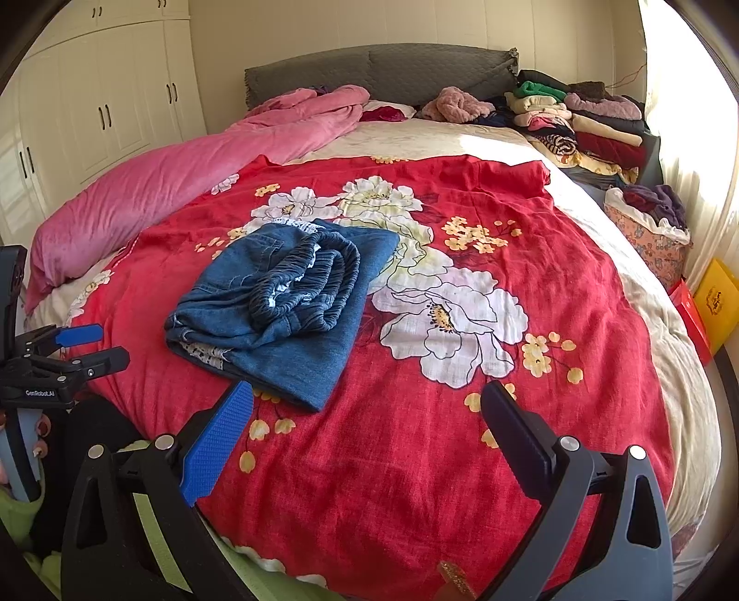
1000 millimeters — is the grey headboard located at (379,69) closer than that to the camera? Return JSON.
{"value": false}
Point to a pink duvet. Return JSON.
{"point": [184, 185]}
